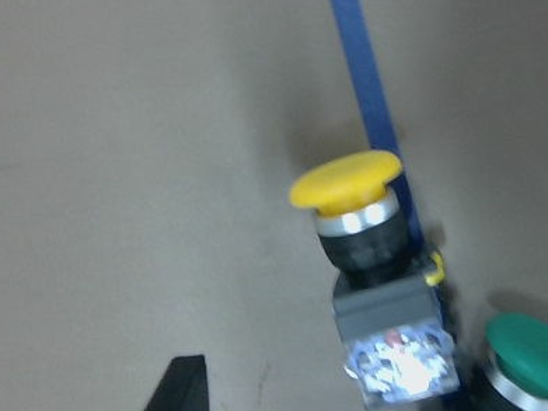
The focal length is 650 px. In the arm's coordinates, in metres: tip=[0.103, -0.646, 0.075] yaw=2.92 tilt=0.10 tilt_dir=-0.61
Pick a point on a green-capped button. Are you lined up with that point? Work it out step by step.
Green-capped button: at (537, 356)
Spot straight below the gripper: (404, 300)
Error right in the image ≈ 0.042 m
Error up in the image ≈ -0.018 m
Image right, in the arm's axes = (cos(yaw), sin(yaw)) = (cos(2.92), sin(2.92)) = (-0.976, 0.220)
Image up, in the arm's axes = (-sin(yaw), cos(yaw)) = (-0.220, -0.976)
Move = error right × image right + error up × image up = 0.042 × (-0.976, 0.220) + (-0.018) × (-0.220, -0.976) = (-0.037, 0.027) m
Target = tip + move = (0.103, -0.646) + (-0.037, 0.027) = (0.066, -0.619) m
Length of the move = √((-0.037)² + 0.027²) = 0.046 m
Lined up (within 0.02 m)? 0.046 ≥ 0.02, so no
